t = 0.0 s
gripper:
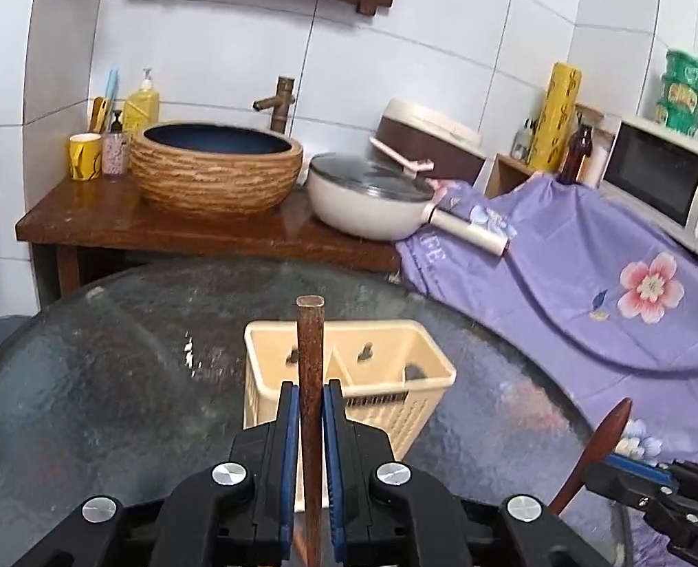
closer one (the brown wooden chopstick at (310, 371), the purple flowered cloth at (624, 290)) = The brown wooden chopstick
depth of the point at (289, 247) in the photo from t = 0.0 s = 79.7 centimeters
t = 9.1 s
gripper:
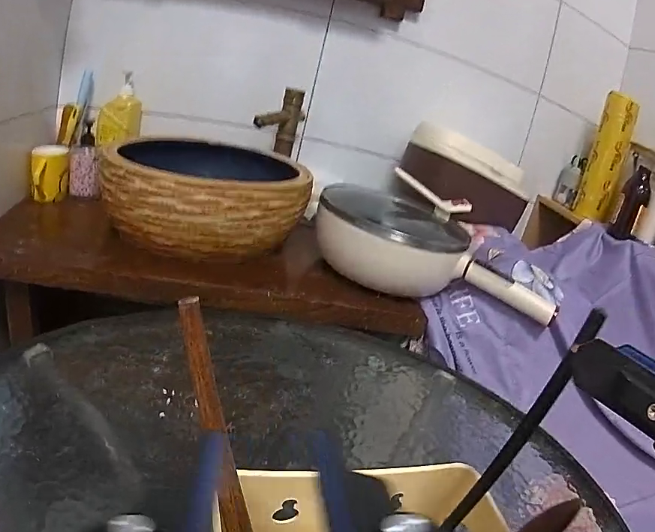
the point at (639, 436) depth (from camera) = 61.5 centimeters
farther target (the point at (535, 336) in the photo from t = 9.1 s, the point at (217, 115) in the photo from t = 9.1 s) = The point at (217, 115) in the photo from t = 9.1 s
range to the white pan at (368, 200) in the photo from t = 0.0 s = 81.2 centimeters
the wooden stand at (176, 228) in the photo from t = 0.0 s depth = 75.0 centimeters
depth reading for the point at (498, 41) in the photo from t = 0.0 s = 112.8 centimeters
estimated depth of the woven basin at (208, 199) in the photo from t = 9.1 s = 64.8 centimeters
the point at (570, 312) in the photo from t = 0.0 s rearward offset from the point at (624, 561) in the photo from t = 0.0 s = 51.5 centimeters
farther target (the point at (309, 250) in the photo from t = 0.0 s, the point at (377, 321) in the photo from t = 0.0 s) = The point at (309, 250) in the photo from t = 0.0 s
